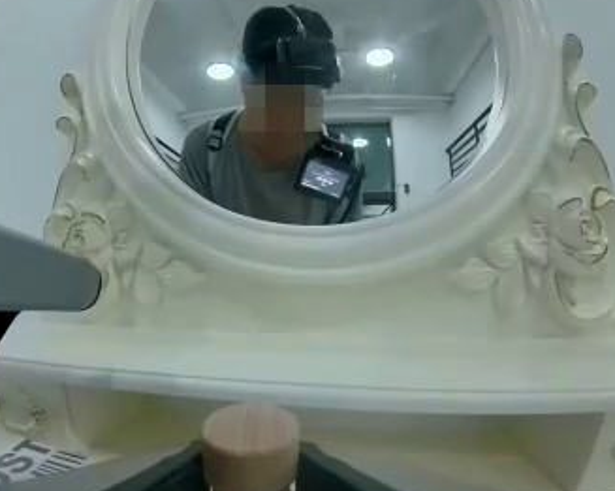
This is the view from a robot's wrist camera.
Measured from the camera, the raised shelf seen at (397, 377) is 14.9 cm away.
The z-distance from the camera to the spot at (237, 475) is 7.2 cm.
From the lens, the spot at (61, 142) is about 27.9 cm away.
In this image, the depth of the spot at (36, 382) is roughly 13.1 cm.
